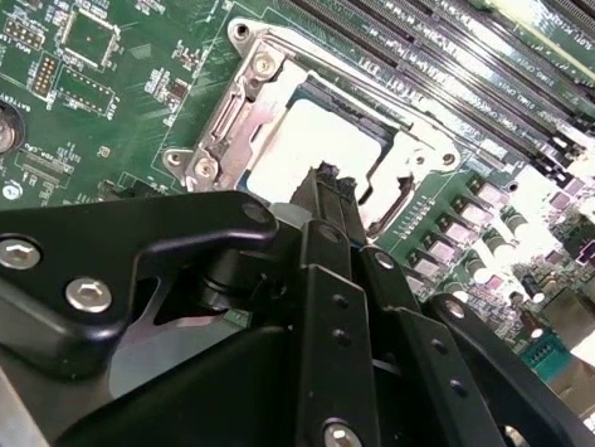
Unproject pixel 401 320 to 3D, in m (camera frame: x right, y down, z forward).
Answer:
(0.021, 0.019, 0.098)

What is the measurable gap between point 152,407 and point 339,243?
66 millimetres

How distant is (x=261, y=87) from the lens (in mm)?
181

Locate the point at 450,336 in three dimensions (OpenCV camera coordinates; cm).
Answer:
(3.0, 2.2, 9.9)

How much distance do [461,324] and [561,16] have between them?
125 mm

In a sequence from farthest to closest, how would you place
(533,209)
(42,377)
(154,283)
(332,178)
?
(533,209) > (332,178) > (154,283) > (42,377)

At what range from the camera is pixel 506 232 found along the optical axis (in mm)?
216

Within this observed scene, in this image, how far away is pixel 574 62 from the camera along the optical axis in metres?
0.181

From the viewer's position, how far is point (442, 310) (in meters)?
0.117

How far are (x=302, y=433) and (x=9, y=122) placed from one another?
6.87 inches

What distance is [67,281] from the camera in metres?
0.071

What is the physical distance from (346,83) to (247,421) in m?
0.141

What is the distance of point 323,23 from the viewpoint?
0.566 feet

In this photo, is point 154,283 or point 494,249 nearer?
point 154,283

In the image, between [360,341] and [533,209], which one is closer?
[360,341]

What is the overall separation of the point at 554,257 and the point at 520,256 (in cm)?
1.6

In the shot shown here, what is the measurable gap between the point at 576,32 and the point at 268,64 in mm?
110

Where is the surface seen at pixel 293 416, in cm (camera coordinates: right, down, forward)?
(-0.1, 2.6, 6.6)

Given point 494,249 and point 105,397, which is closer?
point 105,397

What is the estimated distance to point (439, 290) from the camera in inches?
9.17

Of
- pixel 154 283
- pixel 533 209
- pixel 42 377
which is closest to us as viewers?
pixel 42 377

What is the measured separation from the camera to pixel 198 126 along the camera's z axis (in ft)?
0.628

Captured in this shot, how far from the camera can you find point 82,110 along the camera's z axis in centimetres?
18.7
